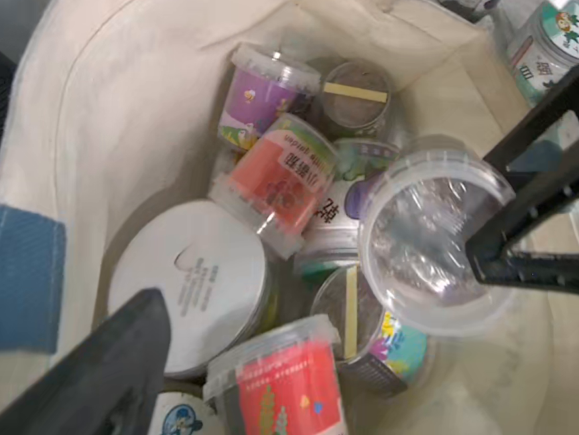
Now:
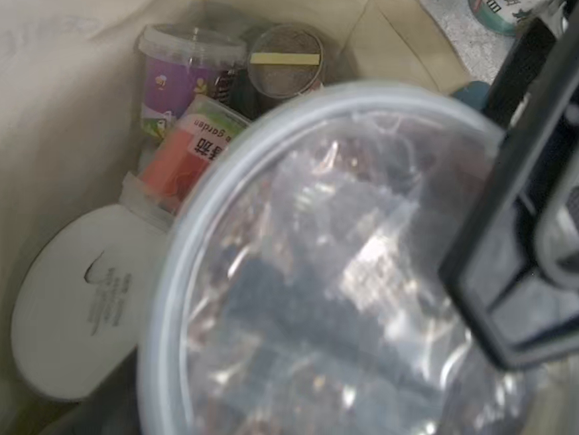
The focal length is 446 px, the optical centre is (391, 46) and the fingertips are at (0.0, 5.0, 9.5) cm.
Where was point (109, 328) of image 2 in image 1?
[197, 312]
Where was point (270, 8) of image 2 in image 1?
[350, 46]
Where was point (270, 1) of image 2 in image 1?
[354, 40]
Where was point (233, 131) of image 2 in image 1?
[317, 151]
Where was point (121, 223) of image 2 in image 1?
[212, 217]
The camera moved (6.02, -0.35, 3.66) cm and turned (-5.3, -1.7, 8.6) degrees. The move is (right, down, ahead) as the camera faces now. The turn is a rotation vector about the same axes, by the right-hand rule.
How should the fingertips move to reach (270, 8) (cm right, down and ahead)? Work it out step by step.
Match in image 1: (350, 46)
Lens distortion: small
With the camera's turn undone = (350, 46) rotated by (5.3, 1.7, -8.6) degrees = (361, 10)
Shift in x = 361 - 270 = 91 px
Pixels from centre = 361 - 391 = -30 px
Depth = (focal length · move right - pixels from centre · move ahead) / shift = (446 · 6.02 - (-30) · 3.66) / 91 = (2684.92 - (-109.8)) / 91 = 2794.72 / 91 = 30.7 cm
Right of the camera = (x - centre x) · depth / focal length = (270 - 391) · 30.7 / 446 = -8.3 cm
Down from the camera = (y - centre y) · depth / focal length = (8 - 46) · 30.7 / 446 = -2.6 cm
Offset = (right, down, depth) - fingertips = (-8.3, -2.6, 30.7) - (0.0, 5.0, 9.5) = (-8.3, -7.6, 21.2) cm
Between the fingers? no
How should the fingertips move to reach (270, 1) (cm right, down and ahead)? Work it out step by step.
Match in image 1: (354, 40)
Lens distortion: small
With the camera's turn undone = (354, 40) rotated by (5.3, 1.7, -8.6) degrees = (364, 3)
Shift in x = 364 - 270 = 94 px
Pixels from centre = 364 - 391 = -27 px
Depth = (focal length · move right - pixels from centre · move ahead) / shift = (446 · 6.02 - (-27) · 3.66) / 94 = (2684.92 - (-98.82)) / 94 = 2783.74 / 94 = 29.6 cm
Right of the camera ≈ -8.0 cm
Down from the camera ≈ -2.8 cm
Offset = (right, down, depth) - fingertips = (-8.0, -2.8, 29.6) - (0.0, 5.0, 9.5) = (-8.0, -7.8, 20.1) cm
Between the fingers? no
